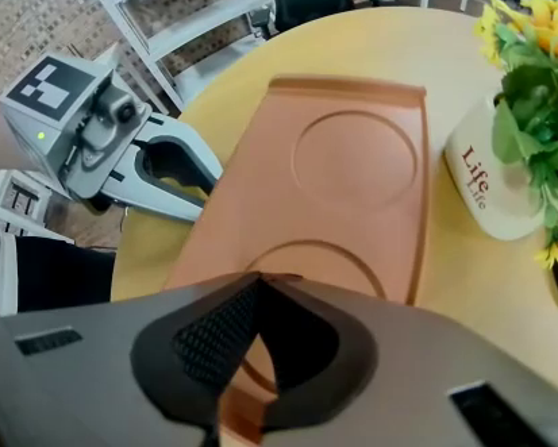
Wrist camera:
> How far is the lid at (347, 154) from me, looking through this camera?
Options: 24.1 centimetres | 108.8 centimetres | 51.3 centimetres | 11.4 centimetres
11.4 centimetres
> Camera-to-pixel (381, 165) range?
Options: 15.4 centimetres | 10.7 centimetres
10.7 centimetres
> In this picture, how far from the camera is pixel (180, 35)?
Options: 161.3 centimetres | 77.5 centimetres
77.5 centimetres
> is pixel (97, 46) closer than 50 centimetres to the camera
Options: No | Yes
No
